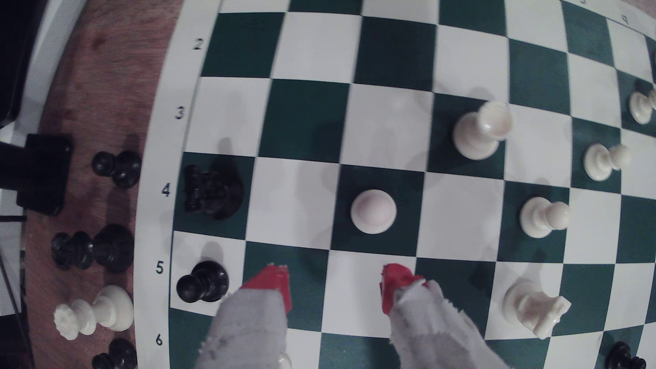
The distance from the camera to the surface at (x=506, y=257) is 17.5 cm.
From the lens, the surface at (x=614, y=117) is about 17.8 cm away.
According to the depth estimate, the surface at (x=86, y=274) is 18.2 cm from the camera.
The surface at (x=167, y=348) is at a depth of 17.7 cm.
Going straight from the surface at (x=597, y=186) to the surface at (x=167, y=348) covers 22.8 cm.
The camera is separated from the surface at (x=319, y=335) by 17.5 cm.
